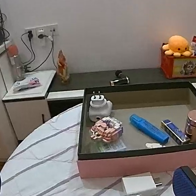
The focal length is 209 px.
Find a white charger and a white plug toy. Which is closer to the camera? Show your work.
White charger: pixel (139, 185), depth ~ 30.3 cm
White plug toy: pixel (100, 108), depth ~ 46.6 cm
Depths: 30.3 < 46.6
Answer: white charger
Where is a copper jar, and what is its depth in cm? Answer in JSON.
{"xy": [195, 126], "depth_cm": 36.0}
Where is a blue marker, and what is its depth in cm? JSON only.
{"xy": [149, 128], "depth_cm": 42.1}
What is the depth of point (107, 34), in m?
1.402
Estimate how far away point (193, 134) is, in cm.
37.2
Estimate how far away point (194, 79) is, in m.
1.269
